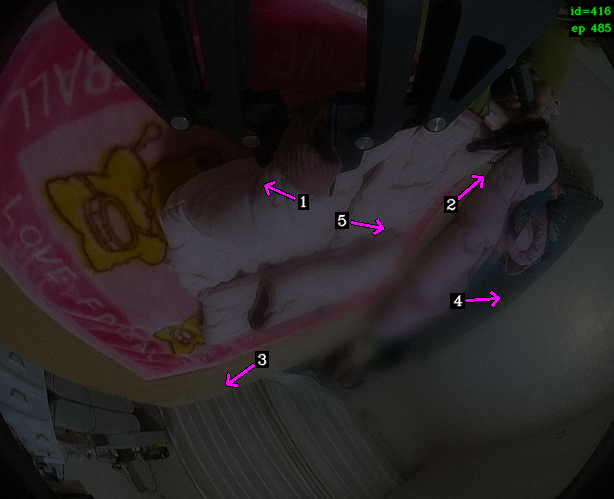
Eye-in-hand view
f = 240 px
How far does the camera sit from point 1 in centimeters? 9 centimetres
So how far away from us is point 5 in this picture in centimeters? 52 centimetres
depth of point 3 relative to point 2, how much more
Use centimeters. 44 centimetres
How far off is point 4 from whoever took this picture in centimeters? 127 centimetres
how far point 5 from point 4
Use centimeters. 148 centimetres
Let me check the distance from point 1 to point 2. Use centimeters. 102 centimetres
